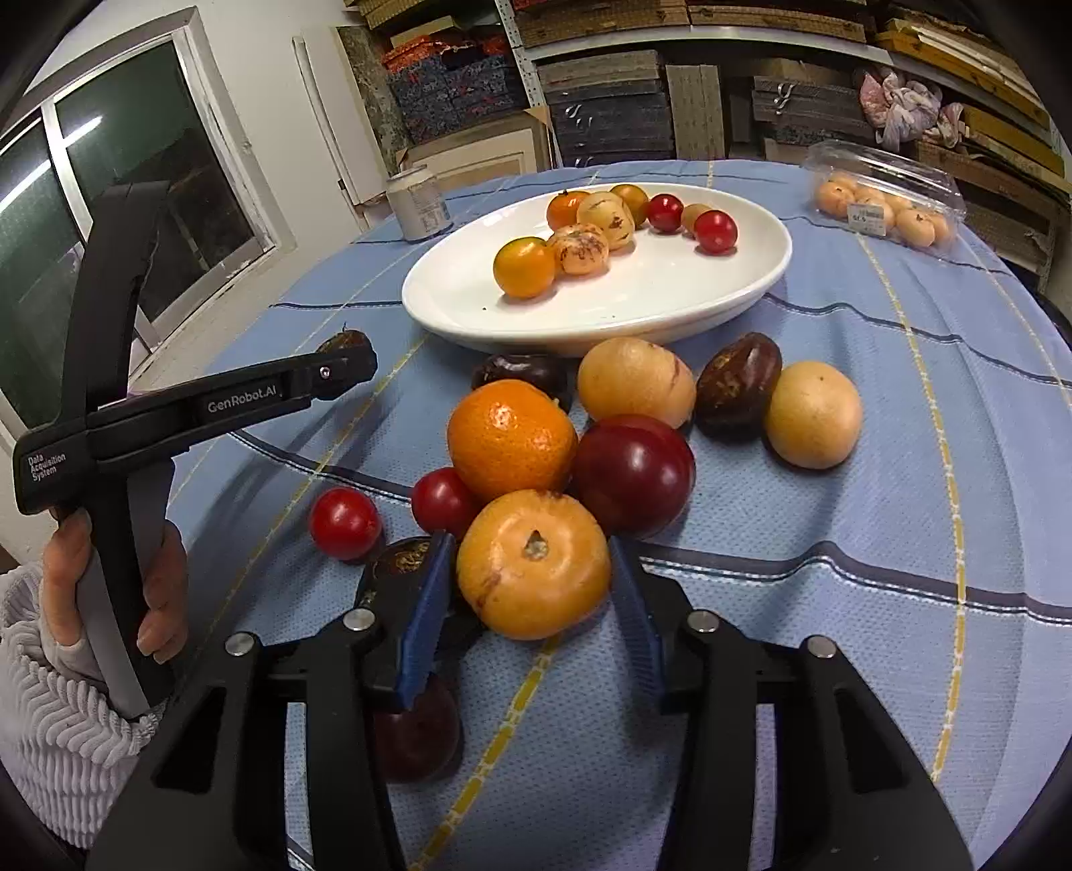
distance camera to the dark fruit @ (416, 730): 8.5 cm
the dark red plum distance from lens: 11.6 cm
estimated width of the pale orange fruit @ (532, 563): 4.3 cm
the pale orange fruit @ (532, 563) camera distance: 10.5 cm
